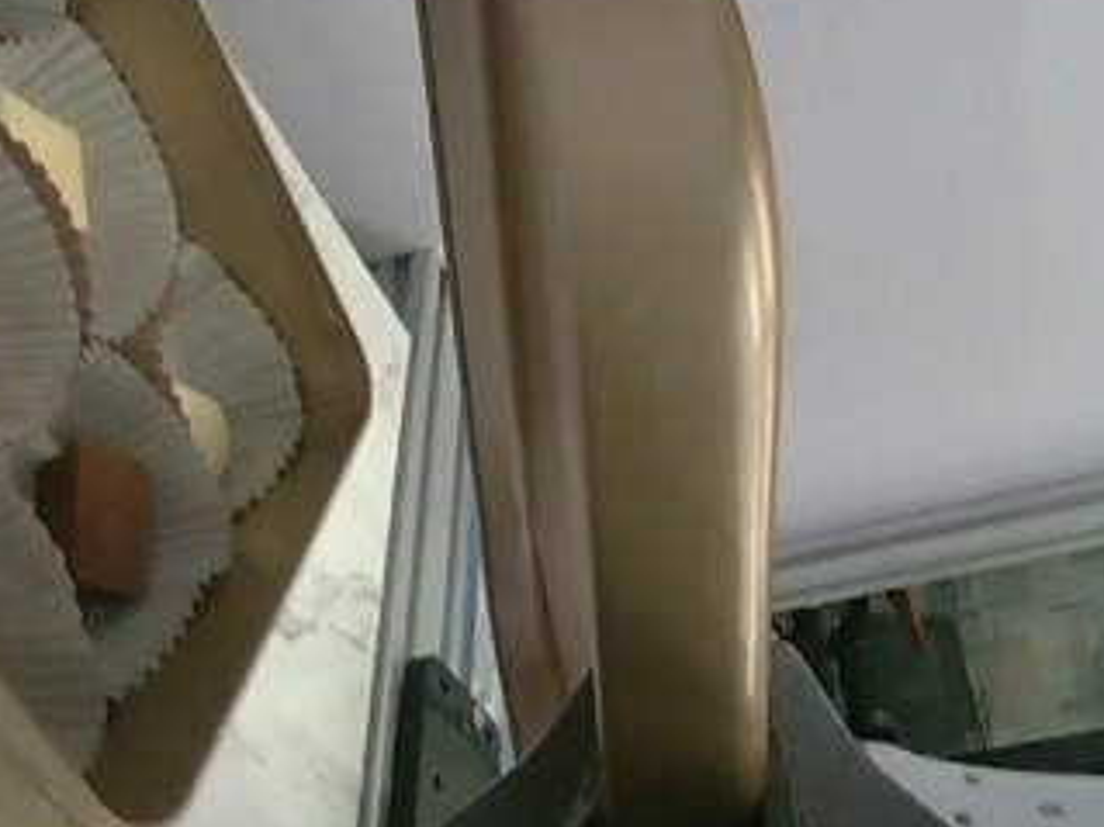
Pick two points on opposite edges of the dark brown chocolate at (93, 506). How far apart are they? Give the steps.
True size ≈ 3.9 cm
Opposite edges: (93, 441), (93, 603)
Apparent size = 603 - 441 = 162 px
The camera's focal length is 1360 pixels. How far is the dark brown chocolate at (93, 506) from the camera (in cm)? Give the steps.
Depth = focal length * true size / apparent size = 1360 * 3.9 / 162 = 32.7 cm
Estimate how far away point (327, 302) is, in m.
0.380
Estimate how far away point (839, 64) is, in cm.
56.7
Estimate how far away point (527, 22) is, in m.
0.079
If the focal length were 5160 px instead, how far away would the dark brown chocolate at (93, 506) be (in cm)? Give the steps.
Depth = focal length * true size / apparent size = 5160 * 3.9 / 162 = 124.2 cm
